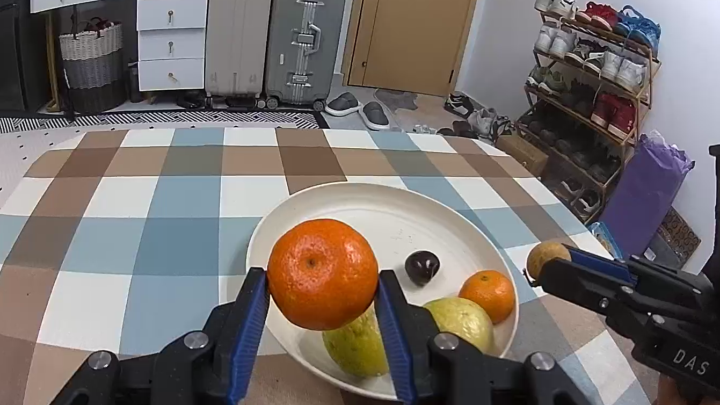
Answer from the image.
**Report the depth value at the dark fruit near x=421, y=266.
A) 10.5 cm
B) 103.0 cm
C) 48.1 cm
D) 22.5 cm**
D)

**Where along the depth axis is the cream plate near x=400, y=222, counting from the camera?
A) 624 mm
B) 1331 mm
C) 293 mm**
C)

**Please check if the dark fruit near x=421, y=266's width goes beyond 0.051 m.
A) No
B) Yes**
A)

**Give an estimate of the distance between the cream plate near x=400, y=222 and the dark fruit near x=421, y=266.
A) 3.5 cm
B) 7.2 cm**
B)

